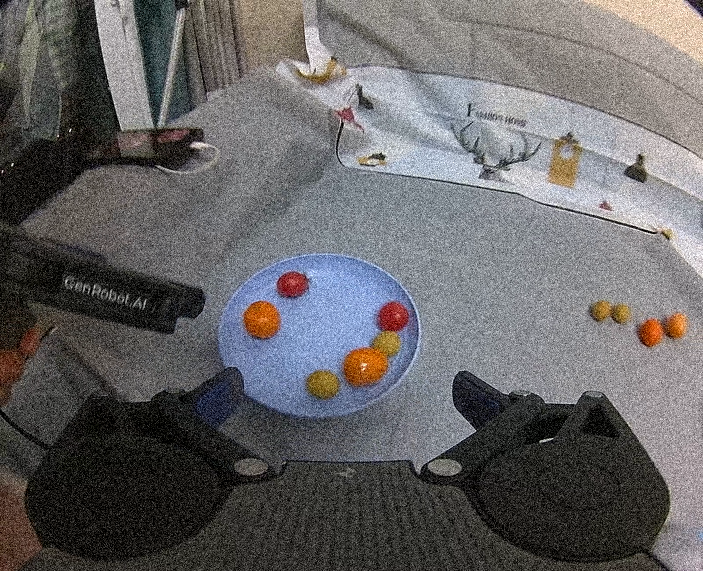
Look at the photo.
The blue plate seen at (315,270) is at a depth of 38.9 cm.
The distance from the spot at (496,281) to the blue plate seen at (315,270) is 23.0 cm.
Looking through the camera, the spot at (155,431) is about 7.7 cm away.
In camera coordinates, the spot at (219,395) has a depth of 10.6 cm.
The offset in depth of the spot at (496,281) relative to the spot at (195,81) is -32.3 cm.
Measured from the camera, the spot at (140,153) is 29.9 cm away.
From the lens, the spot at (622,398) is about 26.7 cm away.
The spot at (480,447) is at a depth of 6.4 cm.
